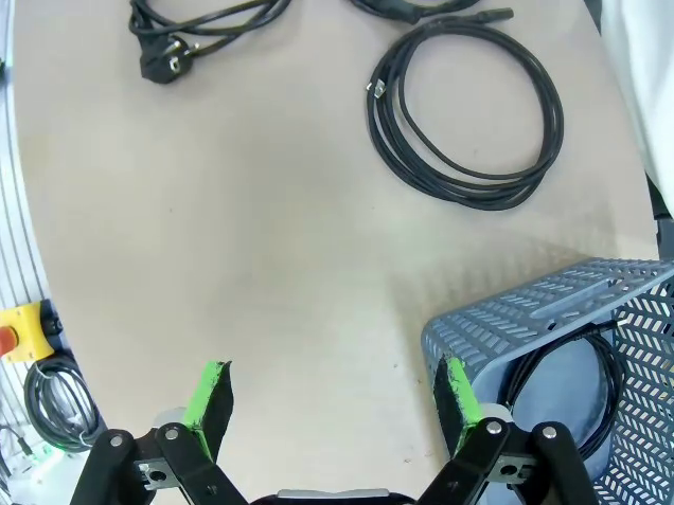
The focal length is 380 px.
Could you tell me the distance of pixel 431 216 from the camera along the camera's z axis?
0.297 metres

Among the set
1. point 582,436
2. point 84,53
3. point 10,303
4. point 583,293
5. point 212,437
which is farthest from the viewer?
point 10,303

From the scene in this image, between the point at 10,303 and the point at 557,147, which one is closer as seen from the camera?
the point at 557,147

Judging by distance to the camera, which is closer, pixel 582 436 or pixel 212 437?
pixel 212 437

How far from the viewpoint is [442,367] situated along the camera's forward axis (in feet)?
0.413

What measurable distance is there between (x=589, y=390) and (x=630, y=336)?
0.073m

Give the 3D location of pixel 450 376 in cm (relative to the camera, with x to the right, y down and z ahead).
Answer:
(3.7, 4.0, 11.7)

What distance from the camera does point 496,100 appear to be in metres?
0.293

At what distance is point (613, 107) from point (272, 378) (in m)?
0.420

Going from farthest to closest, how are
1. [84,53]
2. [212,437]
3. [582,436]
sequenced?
[582,436] → [84,53] → [212,437]

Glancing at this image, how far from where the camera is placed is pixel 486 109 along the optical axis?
0.293m

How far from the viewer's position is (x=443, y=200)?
0.297 meters

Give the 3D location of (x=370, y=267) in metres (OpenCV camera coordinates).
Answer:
(0.026, 0.011, 0.297)

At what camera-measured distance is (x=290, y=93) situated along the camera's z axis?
282mm

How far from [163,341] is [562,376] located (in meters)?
0.368

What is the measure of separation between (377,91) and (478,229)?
5.39 inches

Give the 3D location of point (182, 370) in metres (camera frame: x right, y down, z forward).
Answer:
(-0.130, 0.099, 0.295)

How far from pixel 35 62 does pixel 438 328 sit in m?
0.448

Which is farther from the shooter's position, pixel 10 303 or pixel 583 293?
pixel 10 303

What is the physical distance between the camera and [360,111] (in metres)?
0.287

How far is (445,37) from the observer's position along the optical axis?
0.285 meters

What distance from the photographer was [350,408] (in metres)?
0.306

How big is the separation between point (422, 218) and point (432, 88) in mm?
109
